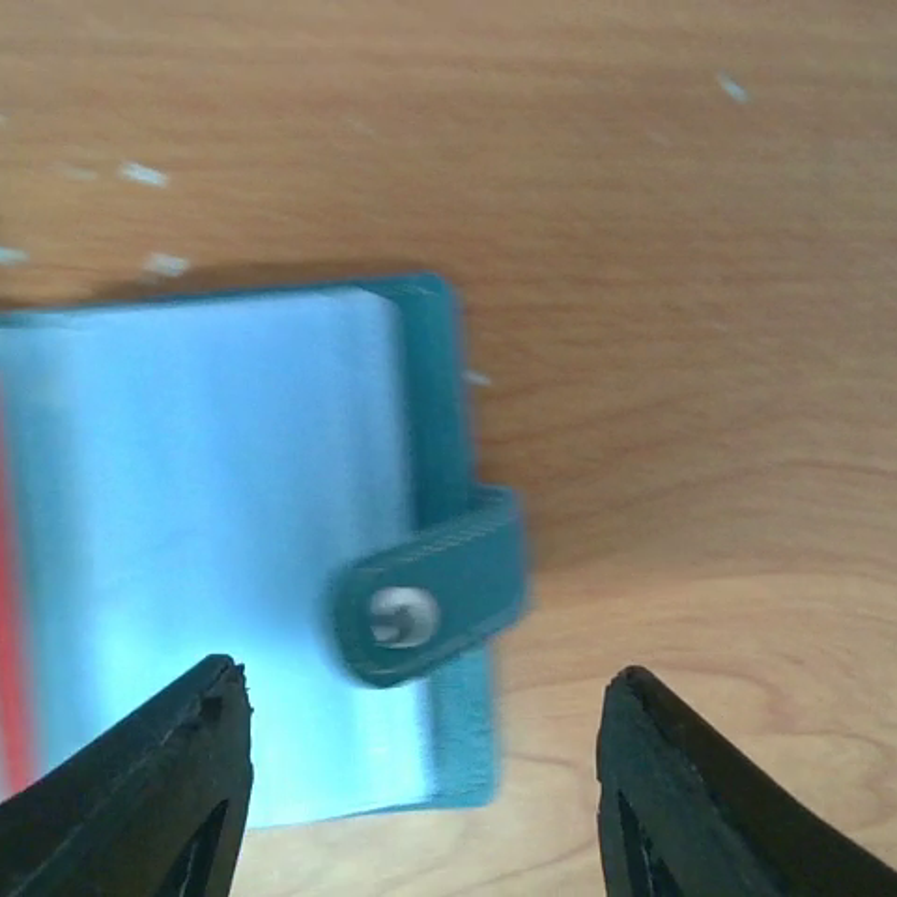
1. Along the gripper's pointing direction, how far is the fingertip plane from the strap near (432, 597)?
0.021 meters
